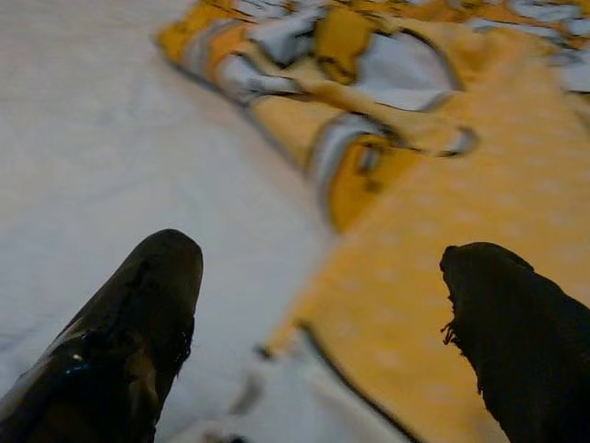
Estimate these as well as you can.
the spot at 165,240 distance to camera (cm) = 9.2
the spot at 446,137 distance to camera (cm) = 30.3
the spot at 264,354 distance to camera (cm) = 22.7
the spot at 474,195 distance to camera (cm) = 25.4
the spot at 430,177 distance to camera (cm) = 27.4
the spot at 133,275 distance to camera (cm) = 7.3
